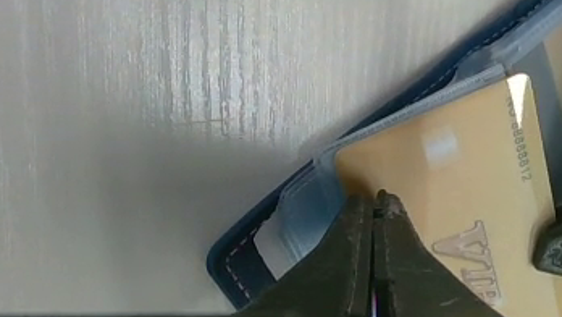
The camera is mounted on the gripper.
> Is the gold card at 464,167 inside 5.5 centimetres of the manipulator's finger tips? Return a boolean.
True
